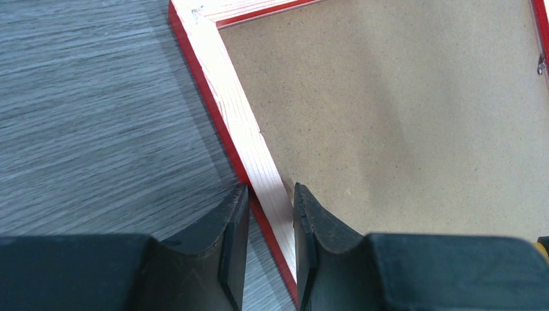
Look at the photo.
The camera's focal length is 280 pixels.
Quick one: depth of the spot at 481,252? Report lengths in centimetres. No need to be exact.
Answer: 3 cm.
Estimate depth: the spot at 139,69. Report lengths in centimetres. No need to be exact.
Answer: 13 cm.
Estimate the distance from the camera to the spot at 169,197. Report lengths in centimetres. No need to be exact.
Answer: 14 cm.
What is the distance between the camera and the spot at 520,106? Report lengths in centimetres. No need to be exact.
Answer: 25 cm.
